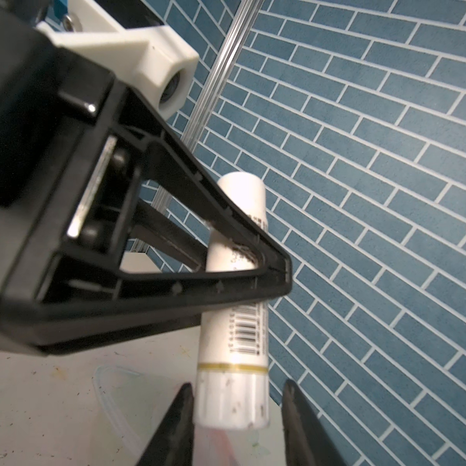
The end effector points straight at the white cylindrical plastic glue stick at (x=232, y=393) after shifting 0.0 inches to the right and 0.6 inches up.
